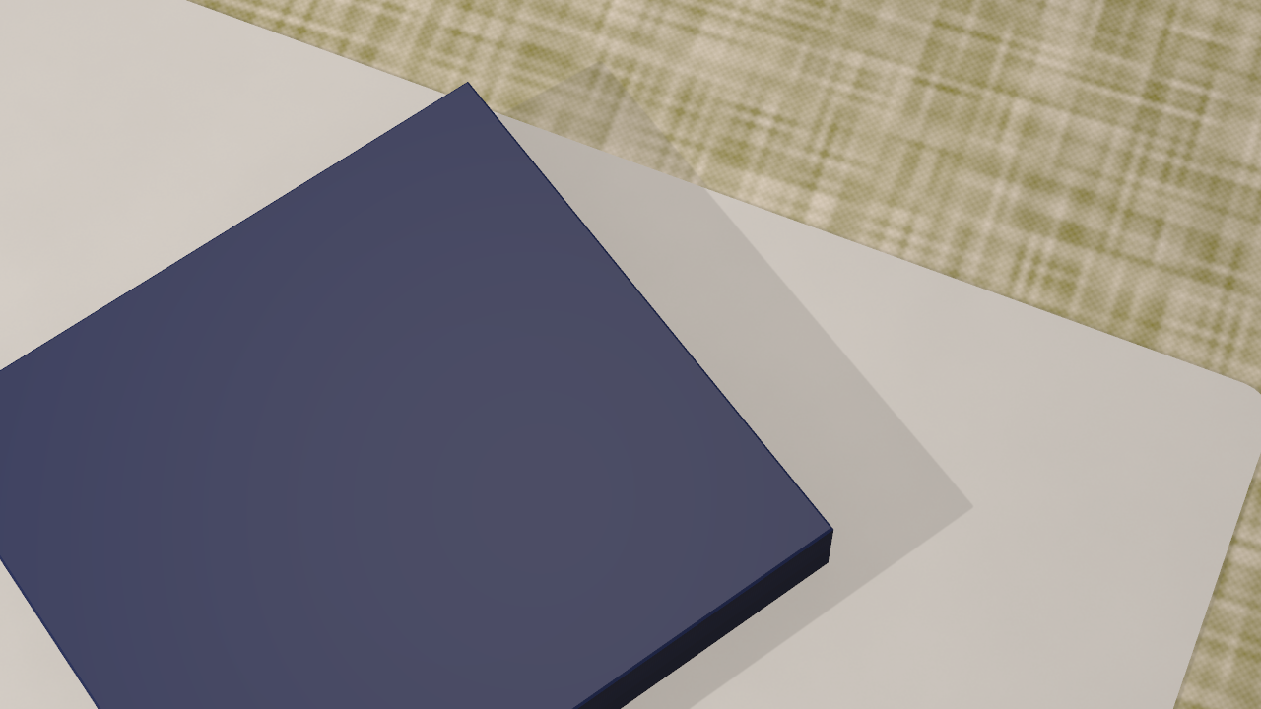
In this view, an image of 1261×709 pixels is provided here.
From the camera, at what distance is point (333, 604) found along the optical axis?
75.8 centimetres

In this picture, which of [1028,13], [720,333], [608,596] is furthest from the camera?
[1028,13]

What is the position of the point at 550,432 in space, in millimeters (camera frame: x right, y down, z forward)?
(-25, 25, 782)

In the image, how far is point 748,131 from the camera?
86.5 cm

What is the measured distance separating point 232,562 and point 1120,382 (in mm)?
297

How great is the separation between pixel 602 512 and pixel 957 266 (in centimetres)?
16.1

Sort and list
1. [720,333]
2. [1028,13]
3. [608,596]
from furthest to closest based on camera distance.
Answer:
[1028,13] > [720,333] > [608,596]

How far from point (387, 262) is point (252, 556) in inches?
4.30

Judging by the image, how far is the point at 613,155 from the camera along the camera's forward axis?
2.823 feet

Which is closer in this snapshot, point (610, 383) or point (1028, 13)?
point (610, 383)

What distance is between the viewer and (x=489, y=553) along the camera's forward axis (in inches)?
30.10

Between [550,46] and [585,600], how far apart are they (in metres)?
0.223

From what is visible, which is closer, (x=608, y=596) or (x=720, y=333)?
(x=608, y=596)

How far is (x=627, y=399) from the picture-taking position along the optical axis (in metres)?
0.786

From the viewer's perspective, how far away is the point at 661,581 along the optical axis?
2.493 ft

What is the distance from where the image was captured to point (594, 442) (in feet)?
2.559

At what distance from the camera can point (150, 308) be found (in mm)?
802

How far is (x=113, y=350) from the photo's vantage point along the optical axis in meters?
0.796

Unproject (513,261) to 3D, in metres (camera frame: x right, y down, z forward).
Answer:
(-0.038, -0.031, 0.808)

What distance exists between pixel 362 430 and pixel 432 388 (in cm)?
2.6

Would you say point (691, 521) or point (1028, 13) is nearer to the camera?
point (691, 521)

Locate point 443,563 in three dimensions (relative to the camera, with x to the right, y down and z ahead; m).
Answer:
(-0.058, 0.065, 0.763)

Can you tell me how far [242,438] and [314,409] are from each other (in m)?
0.024
